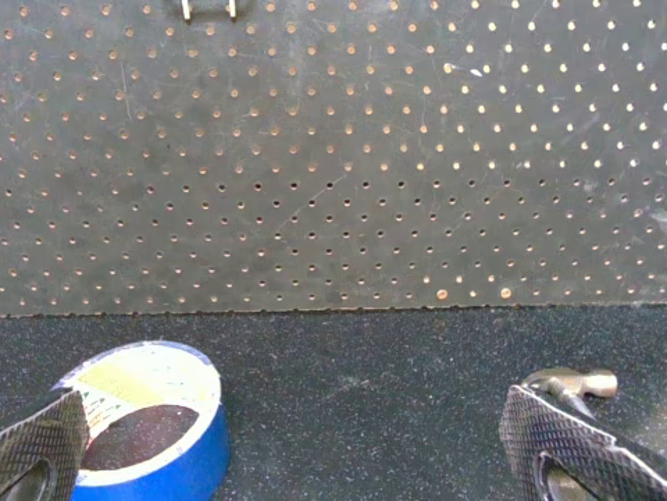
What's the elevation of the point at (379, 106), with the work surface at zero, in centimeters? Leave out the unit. 15.5
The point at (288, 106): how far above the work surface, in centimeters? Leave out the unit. 15.6
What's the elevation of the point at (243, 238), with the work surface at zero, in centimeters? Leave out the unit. 6.4
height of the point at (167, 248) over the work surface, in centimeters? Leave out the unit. 5.7
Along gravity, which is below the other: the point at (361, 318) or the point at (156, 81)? point at (361, 318)
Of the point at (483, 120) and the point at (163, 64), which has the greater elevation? point at (163, 64)
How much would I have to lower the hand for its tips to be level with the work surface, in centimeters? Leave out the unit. 14.7
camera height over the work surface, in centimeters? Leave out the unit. 22.4
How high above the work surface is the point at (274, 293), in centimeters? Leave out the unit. 1.6
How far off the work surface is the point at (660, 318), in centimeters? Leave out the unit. 0.0
